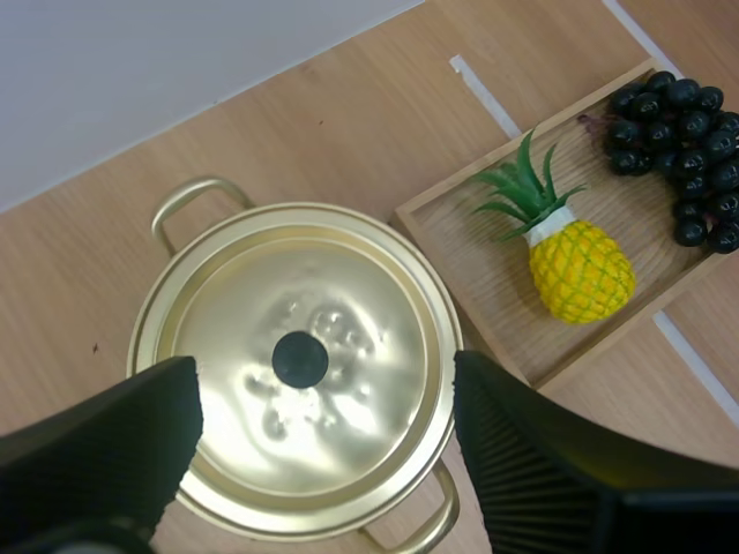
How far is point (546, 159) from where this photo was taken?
292 mm

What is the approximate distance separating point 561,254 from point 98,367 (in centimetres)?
30.3

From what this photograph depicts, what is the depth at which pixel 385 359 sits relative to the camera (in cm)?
23.5

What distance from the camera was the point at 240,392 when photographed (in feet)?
0.732

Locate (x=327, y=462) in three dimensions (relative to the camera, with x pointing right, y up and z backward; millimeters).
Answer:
(-25, -93, -223)

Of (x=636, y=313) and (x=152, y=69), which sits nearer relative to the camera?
(x=152, y=69)

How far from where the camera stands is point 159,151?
1.073 feet

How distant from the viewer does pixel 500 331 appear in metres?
0.314

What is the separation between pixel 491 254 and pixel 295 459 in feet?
0.640

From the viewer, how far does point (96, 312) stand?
29.6 centimetres

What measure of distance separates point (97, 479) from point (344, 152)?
29.6cm

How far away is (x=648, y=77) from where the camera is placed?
1.218 feet

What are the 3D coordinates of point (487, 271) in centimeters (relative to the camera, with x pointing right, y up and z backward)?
(7.9, 0.3, -32.4)

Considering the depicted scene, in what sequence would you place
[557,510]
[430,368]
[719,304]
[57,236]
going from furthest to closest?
[719,304]
[57,236]
[430,368]
[557,510]

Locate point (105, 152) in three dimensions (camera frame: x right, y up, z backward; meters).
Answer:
(-0.194, 0.088, -0.318)

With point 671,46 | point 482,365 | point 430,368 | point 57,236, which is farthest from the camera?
point 671,46

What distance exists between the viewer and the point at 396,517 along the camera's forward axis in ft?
0.937

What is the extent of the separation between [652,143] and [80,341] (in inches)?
16.52

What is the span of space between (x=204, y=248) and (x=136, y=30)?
131mm

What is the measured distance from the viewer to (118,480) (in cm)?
8.4

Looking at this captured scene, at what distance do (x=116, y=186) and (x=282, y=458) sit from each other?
0.229 m

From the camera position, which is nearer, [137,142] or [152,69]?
[152,69]

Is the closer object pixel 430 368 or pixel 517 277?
pixel 430 368
